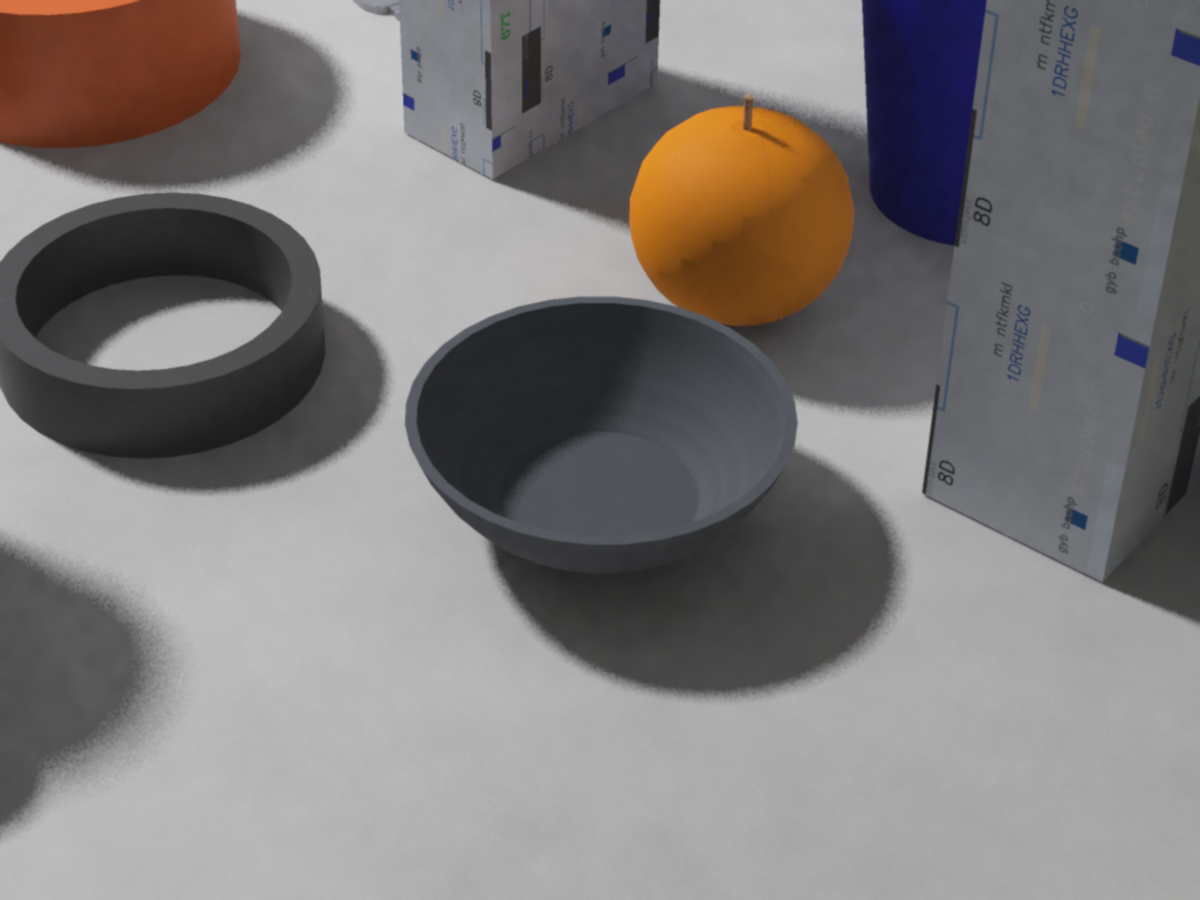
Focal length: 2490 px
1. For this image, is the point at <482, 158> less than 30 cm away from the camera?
No.
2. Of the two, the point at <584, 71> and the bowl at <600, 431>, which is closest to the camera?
The bowl at <600, 431>.
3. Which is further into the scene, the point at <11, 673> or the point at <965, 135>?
The point at <965, 135>.
